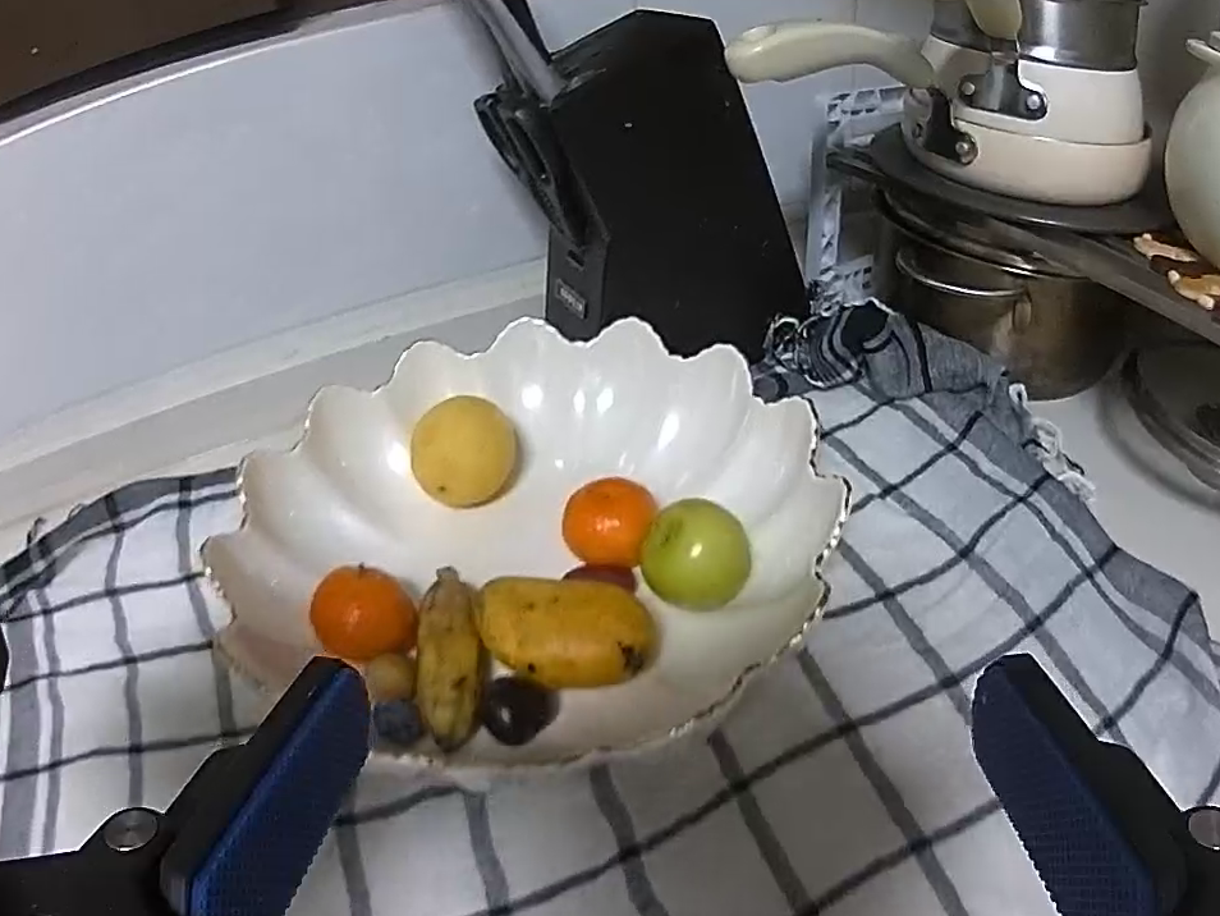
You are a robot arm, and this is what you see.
Sorting the green apple and the yellow lemon by pixel x in descending order, which comes first, the green apple or the yellow lemon? Answer in JSON. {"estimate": "the green apple"}
Someone behind the camera has a finger on the yellow lemon. Should I tell them to slide it right or left to reach the green apple? Answer in JSON. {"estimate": "right"}
